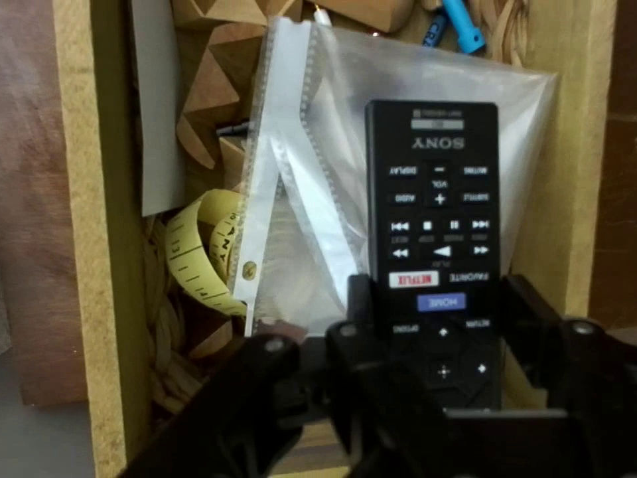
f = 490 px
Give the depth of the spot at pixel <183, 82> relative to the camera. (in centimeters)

25.5 cm.

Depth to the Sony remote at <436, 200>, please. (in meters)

0.155 m.

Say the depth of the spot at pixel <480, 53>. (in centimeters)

25.4 cm.

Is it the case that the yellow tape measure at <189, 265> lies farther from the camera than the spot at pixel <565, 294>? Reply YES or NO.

YES.

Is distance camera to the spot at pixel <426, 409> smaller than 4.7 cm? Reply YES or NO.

NO.

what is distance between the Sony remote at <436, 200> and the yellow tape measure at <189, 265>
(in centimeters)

12.6 cm.

